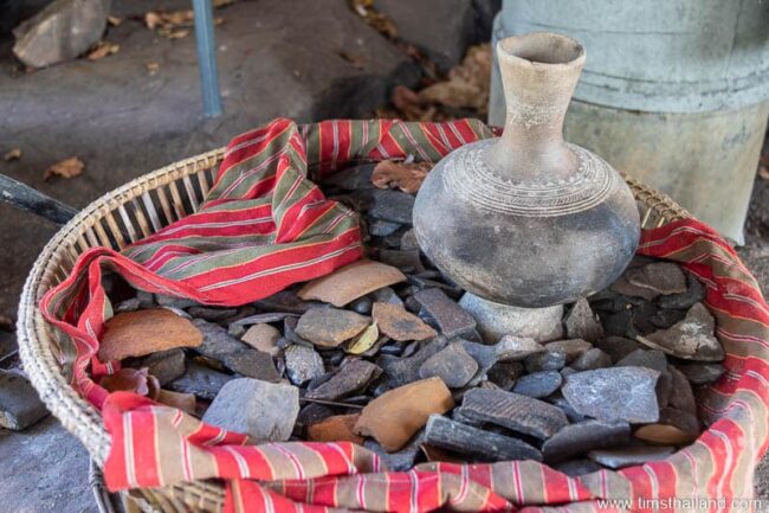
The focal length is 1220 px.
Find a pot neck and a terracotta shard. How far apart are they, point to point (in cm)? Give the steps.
Pot neck: pixel (537, 104), depth ≈ 97.5 cm
Terracotta shard: pixel (514, 412), depth ≈ 97.2 cm
Offset across the image ≈ 24.5 cm
Depth offset = 97.5 - 97.2 = 0.3 cm
Distance = sqrt(offset across the image^2 + depth offset^2) = sqrt(24.5^2 + 0.3^2) = 24.5 cm
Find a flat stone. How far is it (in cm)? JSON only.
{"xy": [476, 441], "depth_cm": 95.0}
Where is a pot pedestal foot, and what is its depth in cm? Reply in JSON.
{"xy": [514, 320], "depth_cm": 109.8}
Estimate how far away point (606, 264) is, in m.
1.006
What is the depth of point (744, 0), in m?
1.384
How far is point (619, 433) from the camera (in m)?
0.953
